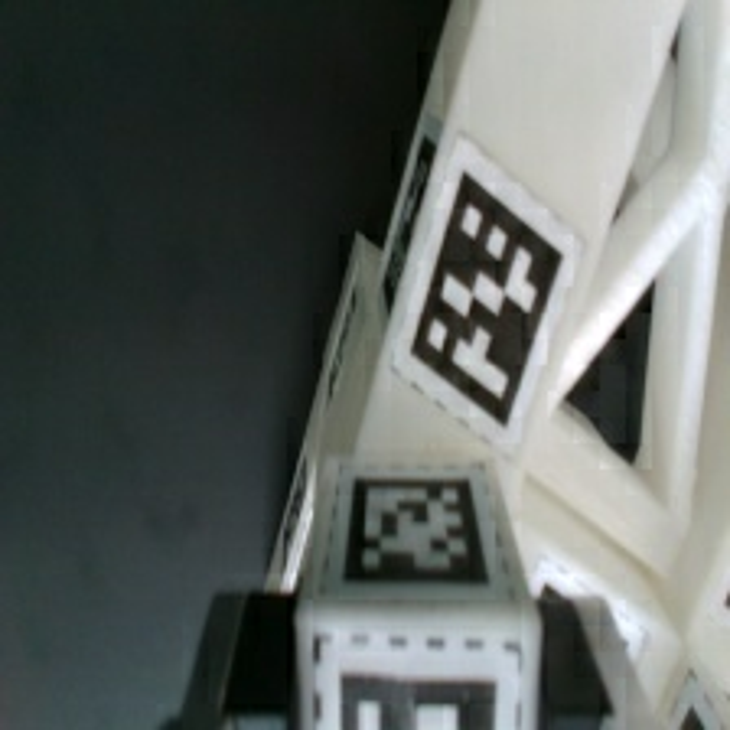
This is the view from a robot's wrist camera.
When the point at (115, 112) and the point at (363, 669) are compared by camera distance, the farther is the point at (115, 112).
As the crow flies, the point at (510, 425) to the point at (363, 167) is 4.1 inches.
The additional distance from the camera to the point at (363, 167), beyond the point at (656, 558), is 3.0 inches.
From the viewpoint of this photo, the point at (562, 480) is 4.3 inches away.
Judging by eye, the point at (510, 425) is 3.7 inches from the camera.
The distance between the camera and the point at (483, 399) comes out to 3.7 inches.
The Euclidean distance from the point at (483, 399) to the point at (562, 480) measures 1.0 inches.
